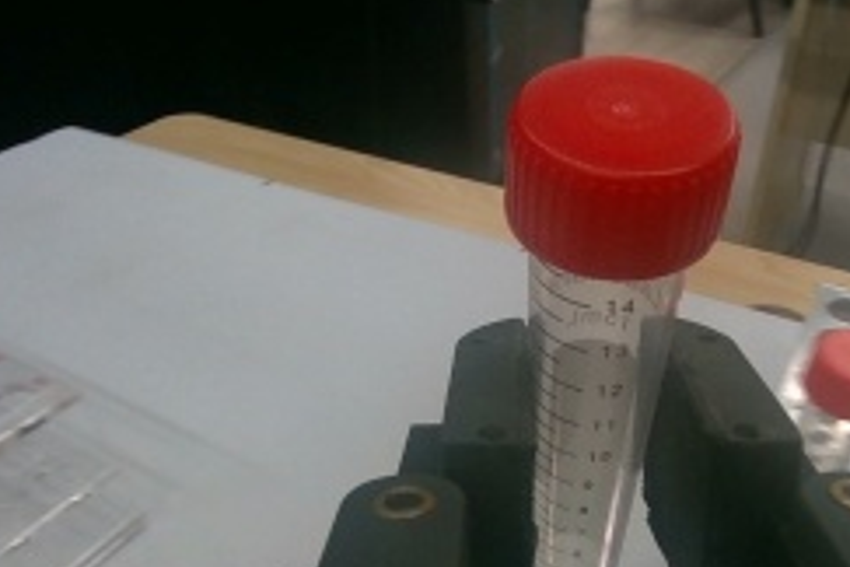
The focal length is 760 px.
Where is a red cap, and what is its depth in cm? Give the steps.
Location: (624, 131)
Endpoints: (508, 150), (729, 186)
Size in pixels = sqrt((729 - 508)^2 + (186 - 150)^2) = 224 px
Actual size: about 1.9 cm
Distance = focal length * actual size / size in pixels = 760 * 1.9 / 224 = 6.4 cm
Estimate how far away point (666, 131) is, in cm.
6.3
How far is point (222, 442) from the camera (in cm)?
33.5
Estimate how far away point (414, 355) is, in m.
0.38
